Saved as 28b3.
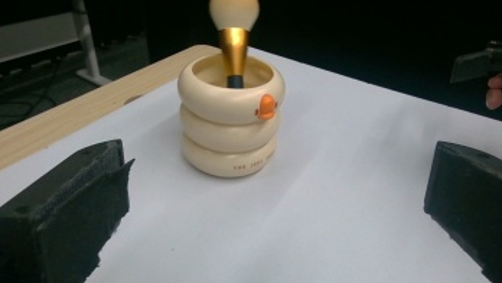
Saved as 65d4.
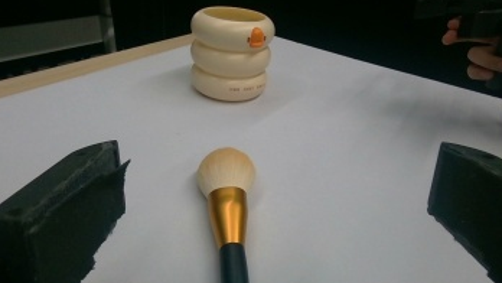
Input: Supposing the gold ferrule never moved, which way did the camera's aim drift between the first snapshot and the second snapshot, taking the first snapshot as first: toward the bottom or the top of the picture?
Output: the top
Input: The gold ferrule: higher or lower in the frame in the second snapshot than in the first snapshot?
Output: lower
